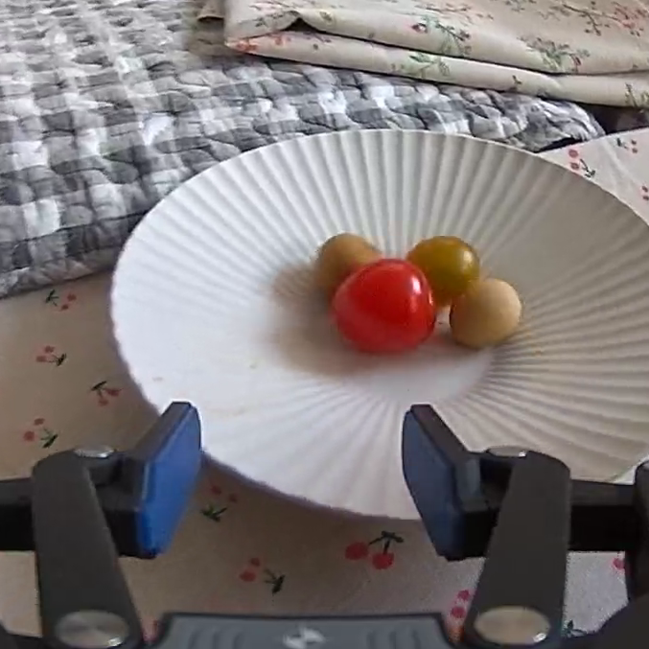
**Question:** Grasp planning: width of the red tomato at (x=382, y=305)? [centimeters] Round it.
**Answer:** 4

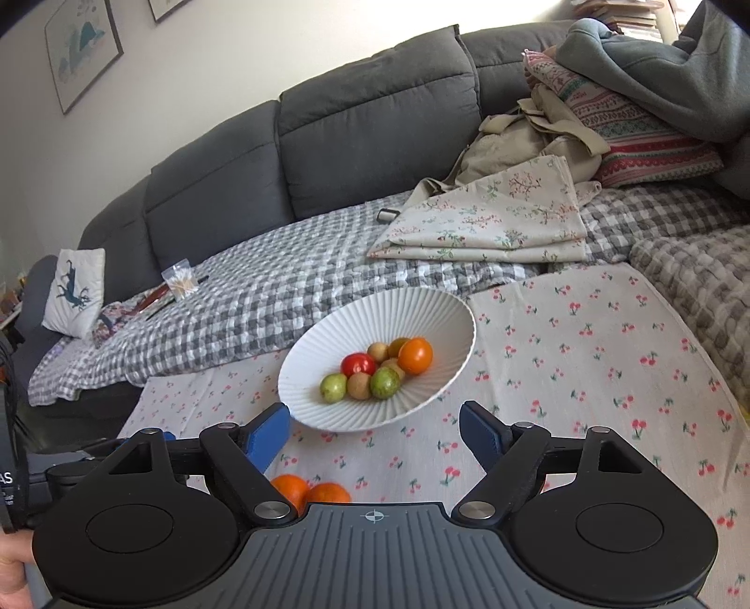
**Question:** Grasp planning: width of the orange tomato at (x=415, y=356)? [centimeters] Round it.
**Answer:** 4

